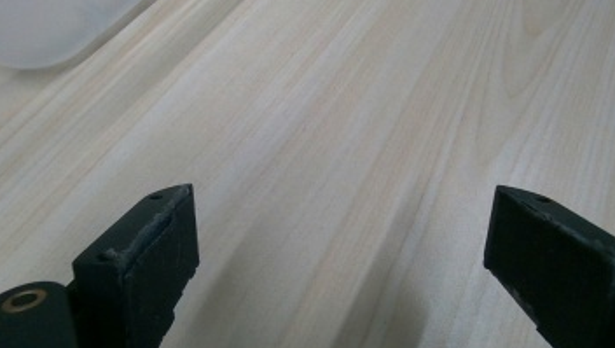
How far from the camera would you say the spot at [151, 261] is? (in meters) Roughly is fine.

0.07 meters

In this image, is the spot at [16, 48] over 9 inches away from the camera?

no

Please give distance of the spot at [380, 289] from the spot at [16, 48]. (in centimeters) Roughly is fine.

16 centimeters

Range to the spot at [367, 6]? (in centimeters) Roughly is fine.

18 centimeters

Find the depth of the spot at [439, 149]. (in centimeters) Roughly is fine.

15 centimeters

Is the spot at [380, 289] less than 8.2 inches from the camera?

yes

